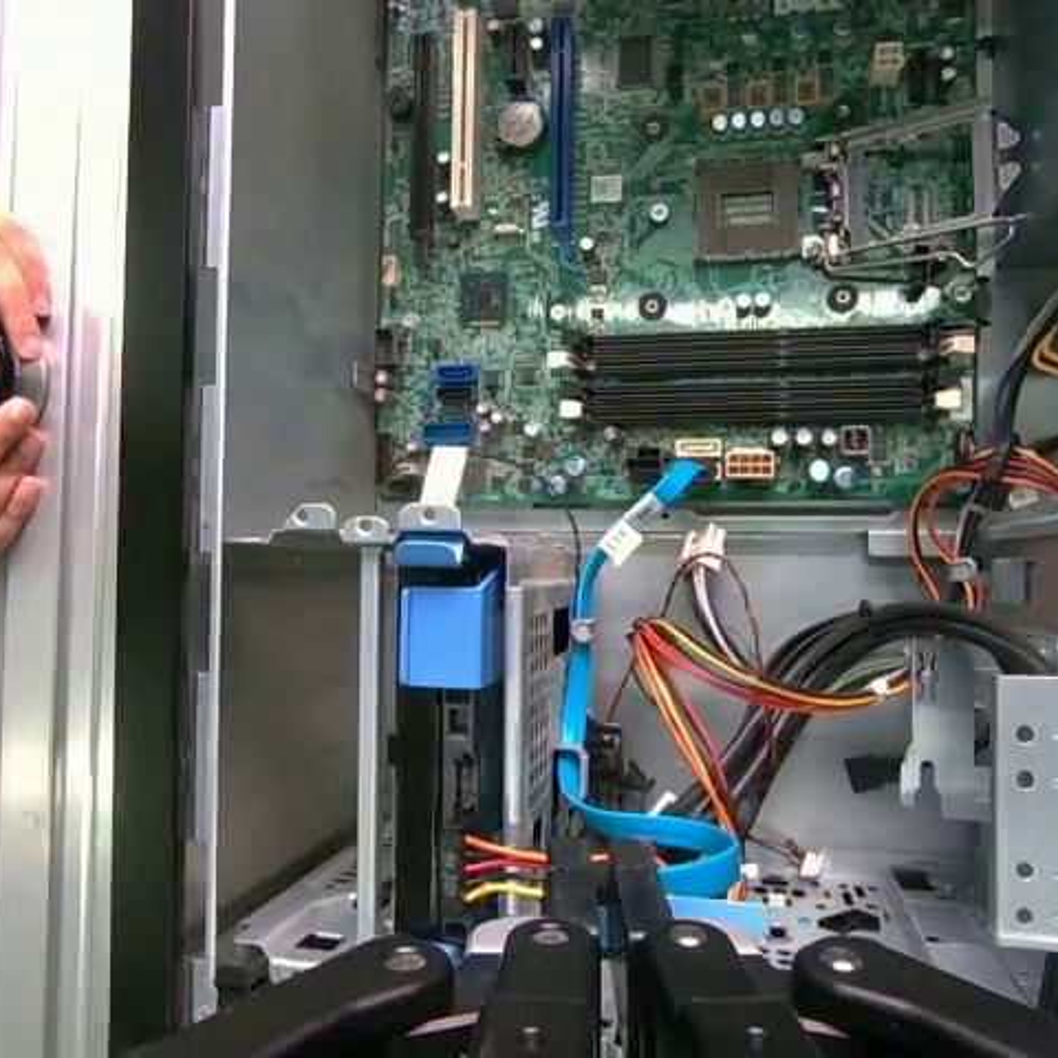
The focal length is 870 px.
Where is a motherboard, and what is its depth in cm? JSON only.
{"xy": [691, 230], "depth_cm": 36.1}
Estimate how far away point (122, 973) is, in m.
0.228
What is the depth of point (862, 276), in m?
0.344
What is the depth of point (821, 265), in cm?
34.8
